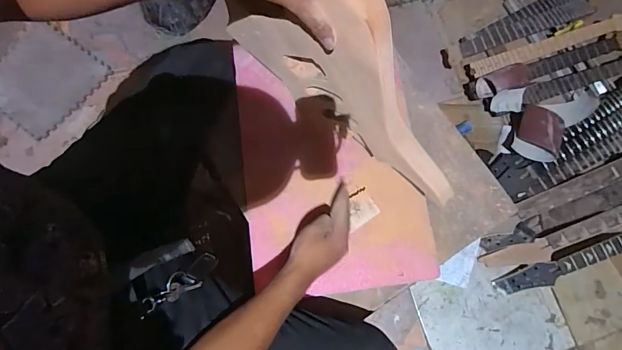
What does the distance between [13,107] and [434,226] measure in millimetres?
1260

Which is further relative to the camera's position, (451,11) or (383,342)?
(451,11)

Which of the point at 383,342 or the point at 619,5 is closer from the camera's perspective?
the point at 383,342

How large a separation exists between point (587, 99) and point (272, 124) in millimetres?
1034

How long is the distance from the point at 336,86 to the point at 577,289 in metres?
1.06

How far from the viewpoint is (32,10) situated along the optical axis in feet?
1.23

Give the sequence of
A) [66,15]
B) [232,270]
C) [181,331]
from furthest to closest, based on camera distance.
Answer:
1. [232,270]
2. [181,331]
3. [66,15]

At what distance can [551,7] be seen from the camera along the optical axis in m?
1.23

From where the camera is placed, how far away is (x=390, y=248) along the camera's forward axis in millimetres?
698

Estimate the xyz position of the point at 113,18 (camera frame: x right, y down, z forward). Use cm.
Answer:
(-65.6, -51.9, 126.6)

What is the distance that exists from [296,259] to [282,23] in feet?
1.04

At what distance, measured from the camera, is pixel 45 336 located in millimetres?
320

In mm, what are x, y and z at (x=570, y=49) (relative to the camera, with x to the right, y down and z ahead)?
(820, -395, 1157)

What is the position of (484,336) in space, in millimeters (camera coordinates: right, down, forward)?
(481, 448, 1036)

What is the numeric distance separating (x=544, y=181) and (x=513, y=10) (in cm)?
61.7

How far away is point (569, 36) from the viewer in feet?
3.80

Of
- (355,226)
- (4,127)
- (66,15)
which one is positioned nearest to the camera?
(66,15)

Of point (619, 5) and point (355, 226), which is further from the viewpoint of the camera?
point (619, 5)

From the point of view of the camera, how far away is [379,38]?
1.198ft

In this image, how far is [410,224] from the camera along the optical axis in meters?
0.71

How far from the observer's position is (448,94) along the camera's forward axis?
4.059 ft

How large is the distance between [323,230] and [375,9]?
1.042 feet

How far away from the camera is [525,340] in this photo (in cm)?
104.0
